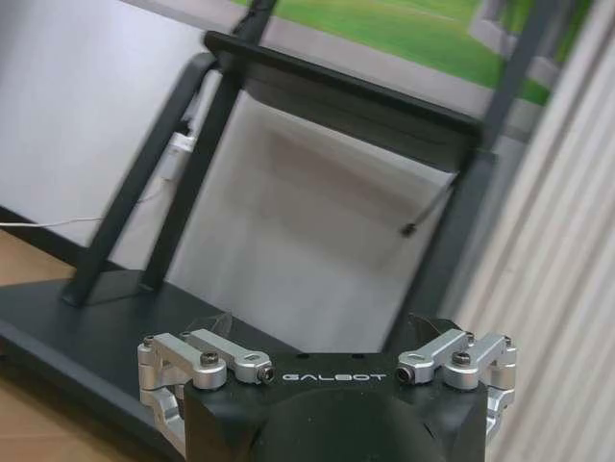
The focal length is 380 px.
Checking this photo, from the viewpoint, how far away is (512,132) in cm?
79.9

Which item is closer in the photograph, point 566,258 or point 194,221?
point 566,258

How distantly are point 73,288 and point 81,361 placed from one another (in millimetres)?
170

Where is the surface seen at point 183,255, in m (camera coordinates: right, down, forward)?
(-0.299, 0.054, 0.938)

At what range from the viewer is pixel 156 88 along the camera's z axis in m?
0.95

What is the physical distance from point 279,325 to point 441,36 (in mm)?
750

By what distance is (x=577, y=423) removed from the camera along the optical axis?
0.65 meters

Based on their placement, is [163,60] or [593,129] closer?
[593,129]

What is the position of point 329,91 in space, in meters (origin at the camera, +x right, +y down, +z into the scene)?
(0.041, -0.224, 0.592)

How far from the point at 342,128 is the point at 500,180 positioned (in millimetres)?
358

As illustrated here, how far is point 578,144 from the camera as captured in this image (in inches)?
25.86

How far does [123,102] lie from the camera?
3.167 feet

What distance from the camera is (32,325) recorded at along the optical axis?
1.722ft

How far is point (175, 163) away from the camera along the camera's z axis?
0.90 meters

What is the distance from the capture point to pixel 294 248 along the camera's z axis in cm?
88.6

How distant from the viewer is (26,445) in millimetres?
445

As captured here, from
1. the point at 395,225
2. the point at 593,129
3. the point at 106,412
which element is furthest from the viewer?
the point at 395,225

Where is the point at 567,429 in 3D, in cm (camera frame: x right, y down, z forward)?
(46.3, 34.3, 65.4)

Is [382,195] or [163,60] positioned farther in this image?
[163,60]

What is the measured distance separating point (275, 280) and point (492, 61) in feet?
2.24

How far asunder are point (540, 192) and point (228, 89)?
0.64 meters

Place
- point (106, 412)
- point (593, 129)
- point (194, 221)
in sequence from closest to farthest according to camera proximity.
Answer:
point (106, 412) → point (593, 129) → point (194, 221)

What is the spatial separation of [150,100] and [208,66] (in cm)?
35.2
